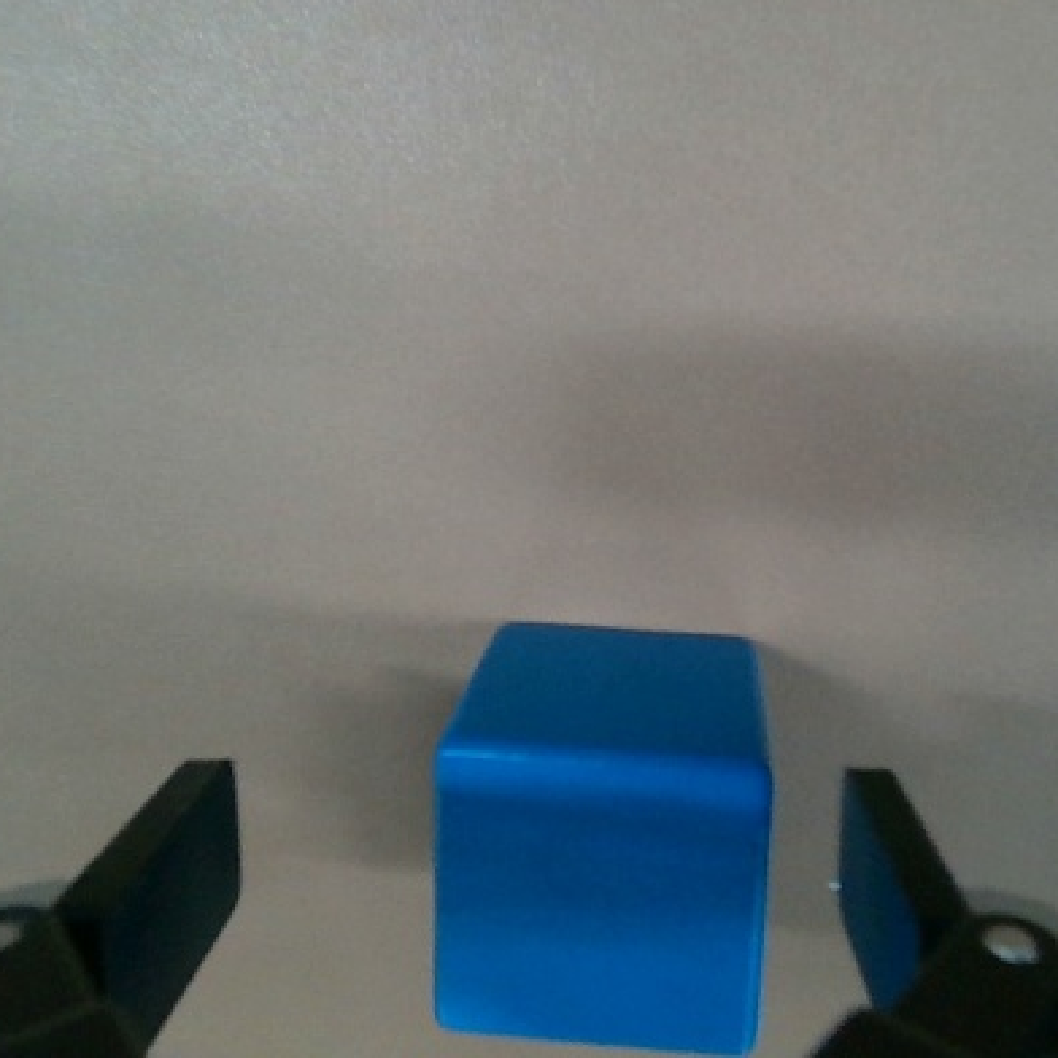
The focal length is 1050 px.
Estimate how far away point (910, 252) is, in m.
0.177
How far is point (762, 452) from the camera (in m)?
0.184
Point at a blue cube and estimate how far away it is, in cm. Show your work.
Location: (603, 781)
Edges: (437, 826), (768, 847)
Size in pixels = √((768 − 437)² + (847 − 826)²) = 332 px
Real size ≈ 4.8 cm
Distance = focal length × real size / size in pixels = 1050 × 4.8 / 332 = 15.2 cm
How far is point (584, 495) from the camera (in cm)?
18.8
